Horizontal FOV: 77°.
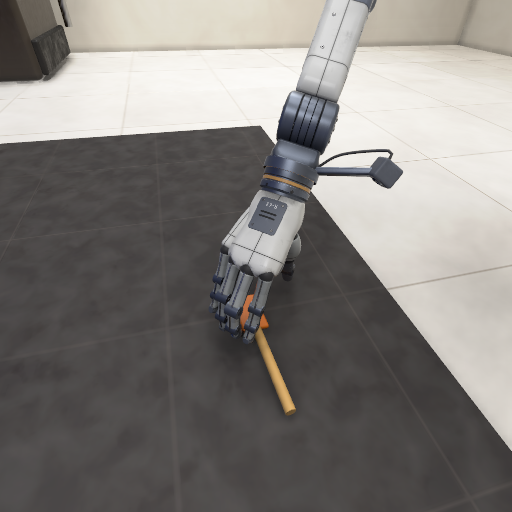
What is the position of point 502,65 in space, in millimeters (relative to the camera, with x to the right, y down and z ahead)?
(1434, -1108, 1880)

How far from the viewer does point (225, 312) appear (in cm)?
35.8

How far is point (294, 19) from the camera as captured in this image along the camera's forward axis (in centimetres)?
210.7

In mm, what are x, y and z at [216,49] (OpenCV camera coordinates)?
(-257, -1345, 2104)

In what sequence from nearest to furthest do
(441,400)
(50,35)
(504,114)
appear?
(441,400) → (504,114) → (50,35)

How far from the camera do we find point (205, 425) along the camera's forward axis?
1.081 feet

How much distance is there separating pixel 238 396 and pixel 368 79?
1653 mm

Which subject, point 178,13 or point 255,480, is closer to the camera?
point 255,480

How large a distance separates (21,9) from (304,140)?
5.171ft

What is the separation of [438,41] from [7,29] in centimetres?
271.7

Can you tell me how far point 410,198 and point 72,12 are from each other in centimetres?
216.0

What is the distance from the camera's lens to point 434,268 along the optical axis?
20.85 inches

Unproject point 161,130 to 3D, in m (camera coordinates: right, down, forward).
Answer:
(-0.287, -0.381, 0.982)

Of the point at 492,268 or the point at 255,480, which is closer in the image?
the point at 255,480

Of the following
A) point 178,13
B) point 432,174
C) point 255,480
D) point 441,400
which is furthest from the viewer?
point 178,13

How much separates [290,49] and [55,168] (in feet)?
6.469

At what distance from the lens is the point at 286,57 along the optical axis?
1945 mm

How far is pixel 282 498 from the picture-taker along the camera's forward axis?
284 mm

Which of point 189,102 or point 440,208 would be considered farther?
point 189,102

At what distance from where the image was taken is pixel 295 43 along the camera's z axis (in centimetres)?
219.7

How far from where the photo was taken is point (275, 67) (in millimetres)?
1718

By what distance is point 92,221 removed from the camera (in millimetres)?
599

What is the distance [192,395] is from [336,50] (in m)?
0.408
